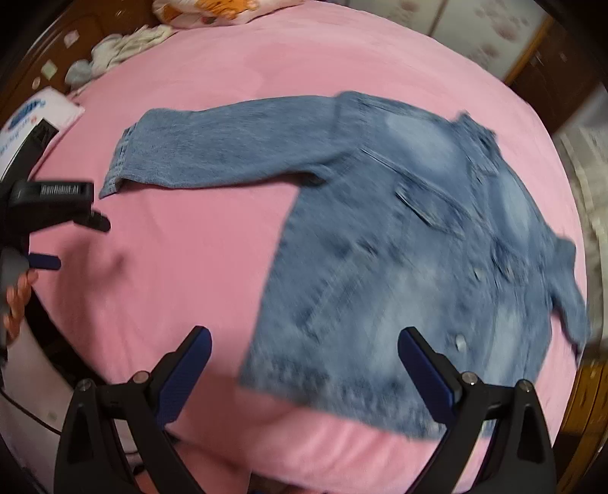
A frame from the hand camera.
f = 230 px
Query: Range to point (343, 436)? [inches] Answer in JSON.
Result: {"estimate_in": 8.4}
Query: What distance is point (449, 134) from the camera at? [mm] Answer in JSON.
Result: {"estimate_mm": 354}
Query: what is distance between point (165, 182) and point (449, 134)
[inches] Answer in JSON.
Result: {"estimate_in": 20.3}
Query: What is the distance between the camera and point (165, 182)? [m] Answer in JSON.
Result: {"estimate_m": 0.269}
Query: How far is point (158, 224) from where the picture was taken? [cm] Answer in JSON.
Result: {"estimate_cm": 25.9}
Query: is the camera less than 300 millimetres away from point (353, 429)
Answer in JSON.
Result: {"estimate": true}
